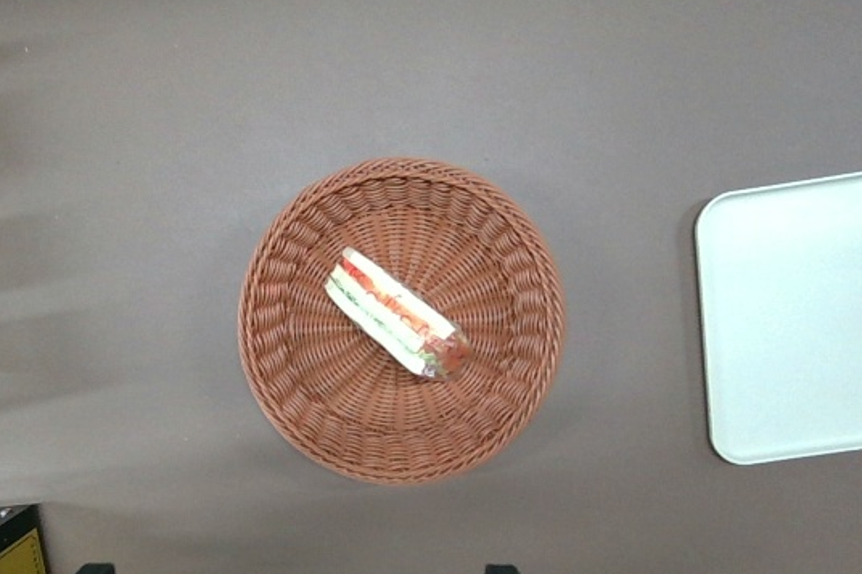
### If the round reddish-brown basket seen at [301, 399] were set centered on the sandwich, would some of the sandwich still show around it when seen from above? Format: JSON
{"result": "no"}

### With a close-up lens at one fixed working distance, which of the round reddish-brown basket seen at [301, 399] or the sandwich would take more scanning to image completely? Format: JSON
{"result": "the round reddish-brown basket"}

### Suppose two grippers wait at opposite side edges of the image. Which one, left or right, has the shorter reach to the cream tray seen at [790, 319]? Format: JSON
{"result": "right"}

